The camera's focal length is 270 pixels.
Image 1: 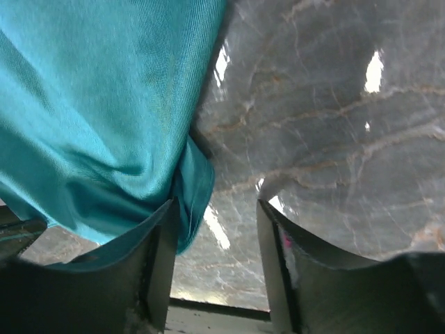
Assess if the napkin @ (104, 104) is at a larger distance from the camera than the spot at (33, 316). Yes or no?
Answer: Yes
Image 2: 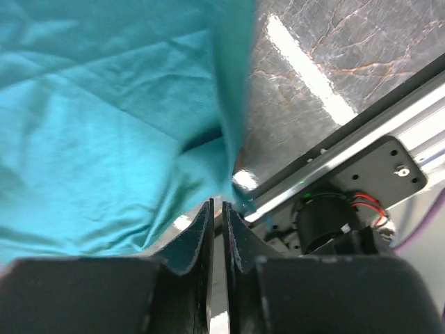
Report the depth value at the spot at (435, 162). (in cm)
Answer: 26.2
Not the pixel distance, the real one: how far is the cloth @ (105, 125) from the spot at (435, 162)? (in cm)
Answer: 32.8
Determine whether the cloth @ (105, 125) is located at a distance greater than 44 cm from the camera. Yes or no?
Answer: No
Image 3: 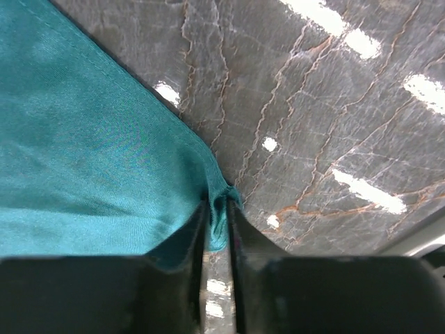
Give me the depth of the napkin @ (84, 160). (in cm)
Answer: 13.3
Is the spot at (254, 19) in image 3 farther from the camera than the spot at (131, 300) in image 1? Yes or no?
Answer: Yes
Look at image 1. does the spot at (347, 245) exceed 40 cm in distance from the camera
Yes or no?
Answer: No
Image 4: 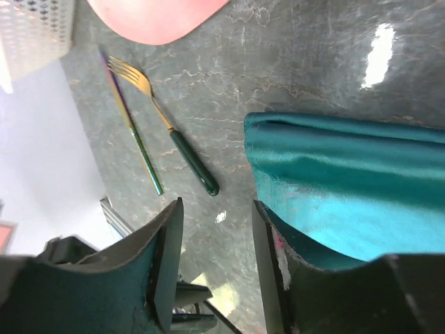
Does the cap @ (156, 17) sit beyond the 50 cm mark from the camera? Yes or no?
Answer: No
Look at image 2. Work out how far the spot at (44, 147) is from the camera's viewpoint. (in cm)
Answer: 29.5
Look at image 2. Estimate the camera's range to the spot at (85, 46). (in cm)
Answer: 23.9
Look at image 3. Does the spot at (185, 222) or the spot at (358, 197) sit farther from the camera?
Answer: spot at (358, 197)
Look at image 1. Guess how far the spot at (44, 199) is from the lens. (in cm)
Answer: 18.3
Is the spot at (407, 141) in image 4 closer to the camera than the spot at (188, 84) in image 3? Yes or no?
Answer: No
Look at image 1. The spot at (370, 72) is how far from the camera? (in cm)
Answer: 9.7
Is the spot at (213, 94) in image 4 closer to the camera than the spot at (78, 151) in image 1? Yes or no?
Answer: No
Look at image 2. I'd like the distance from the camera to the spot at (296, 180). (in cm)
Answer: 28.4
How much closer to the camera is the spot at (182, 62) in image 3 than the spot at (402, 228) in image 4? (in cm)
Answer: 6.1
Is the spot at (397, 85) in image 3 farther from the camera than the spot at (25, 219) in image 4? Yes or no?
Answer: No
